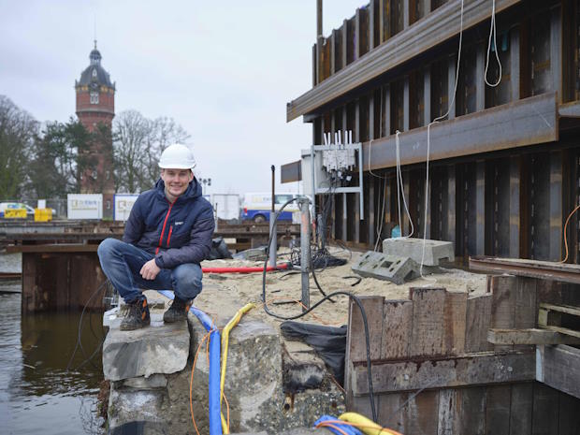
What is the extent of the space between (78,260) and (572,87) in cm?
1289

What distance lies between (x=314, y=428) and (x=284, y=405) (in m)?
0.76

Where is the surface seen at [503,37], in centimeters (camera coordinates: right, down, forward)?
(281, -236, 677)

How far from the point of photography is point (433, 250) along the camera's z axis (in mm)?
7125

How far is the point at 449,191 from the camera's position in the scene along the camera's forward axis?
315 inches

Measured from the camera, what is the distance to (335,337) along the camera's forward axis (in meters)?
4.30

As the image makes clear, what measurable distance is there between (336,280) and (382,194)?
121 inches

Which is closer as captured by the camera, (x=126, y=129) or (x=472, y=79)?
(x=472, y=79)

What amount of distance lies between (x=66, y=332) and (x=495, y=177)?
10.4 m

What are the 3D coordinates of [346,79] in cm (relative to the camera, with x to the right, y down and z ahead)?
(113, -276, 1030)

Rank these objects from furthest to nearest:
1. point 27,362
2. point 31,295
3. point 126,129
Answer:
point 126,129 → point 31,295 → point 27,362

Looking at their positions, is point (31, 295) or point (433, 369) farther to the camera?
point (31, 295)

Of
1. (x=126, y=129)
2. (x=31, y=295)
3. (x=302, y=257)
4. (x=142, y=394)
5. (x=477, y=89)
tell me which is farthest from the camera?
(x=126, y=129)

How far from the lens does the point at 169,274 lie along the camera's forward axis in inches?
171

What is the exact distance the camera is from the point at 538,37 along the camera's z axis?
20.7 ft

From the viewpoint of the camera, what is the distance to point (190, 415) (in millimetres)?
4035

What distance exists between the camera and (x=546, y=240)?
6.25m

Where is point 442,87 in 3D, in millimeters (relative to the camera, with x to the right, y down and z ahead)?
(2464, -2095, 8312)

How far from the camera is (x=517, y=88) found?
6.42 metres

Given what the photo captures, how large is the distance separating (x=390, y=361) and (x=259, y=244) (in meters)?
12.4

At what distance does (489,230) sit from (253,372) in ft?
15.0

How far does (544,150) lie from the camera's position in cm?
621

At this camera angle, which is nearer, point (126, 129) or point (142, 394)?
point (142, 394)
